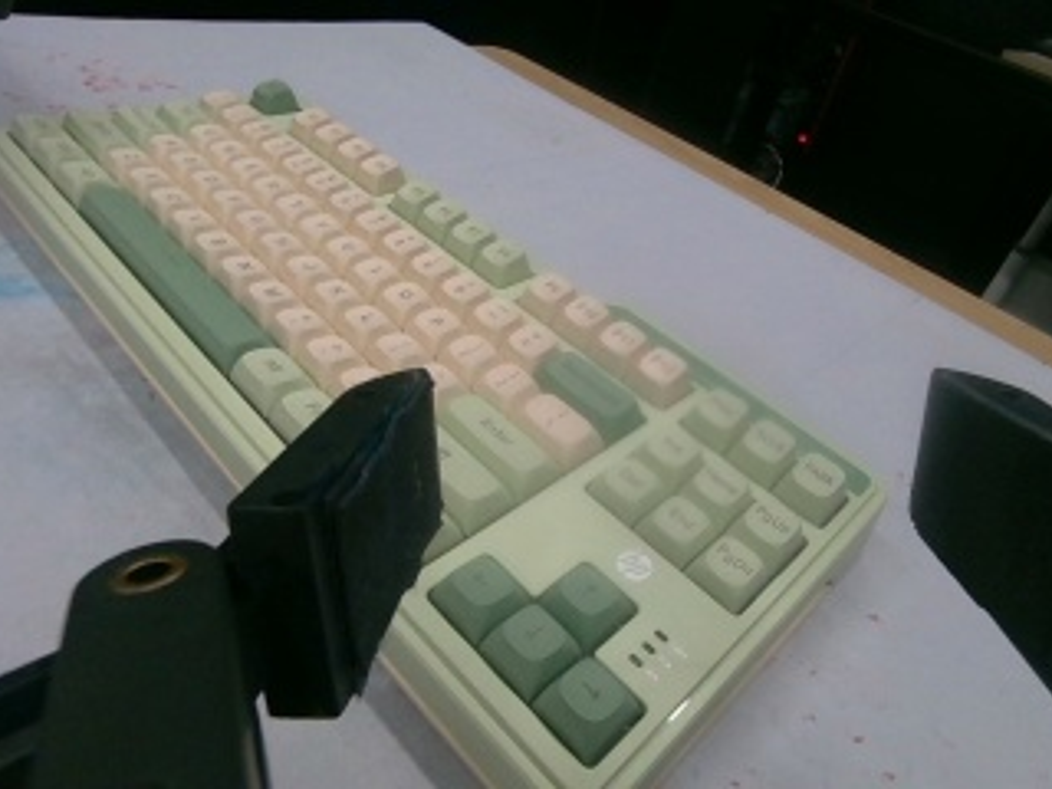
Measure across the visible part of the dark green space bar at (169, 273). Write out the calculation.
Actual span ≈ 1.8 cm
Edge pixels: (149, 292), (189, 257)
Span in pixels = √((189 - 149)² + (292 - 257)²) = 53 px
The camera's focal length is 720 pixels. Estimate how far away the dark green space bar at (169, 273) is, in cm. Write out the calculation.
Depth = focal length · actual span / span in pixels = 720 · 1.8 / 53 = 24.5 cm
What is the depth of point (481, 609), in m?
0.17
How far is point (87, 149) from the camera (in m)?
0.30
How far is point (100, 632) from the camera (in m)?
0.06
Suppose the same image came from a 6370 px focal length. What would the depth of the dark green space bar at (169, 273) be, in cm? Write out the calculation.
Depth = focal length · actual span / span in pixels = 6370 · 1.8 / 53 = 216.3 cm
